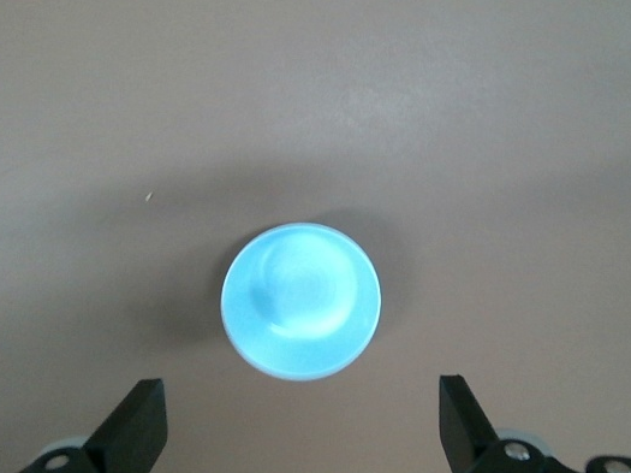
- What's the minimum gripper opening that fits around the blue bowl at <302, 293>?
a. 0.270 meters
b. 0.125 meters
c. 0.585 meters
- b.
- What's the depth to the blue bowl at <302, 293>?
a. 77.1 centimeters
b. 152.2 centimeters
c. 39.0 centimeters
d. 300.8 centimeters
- c.
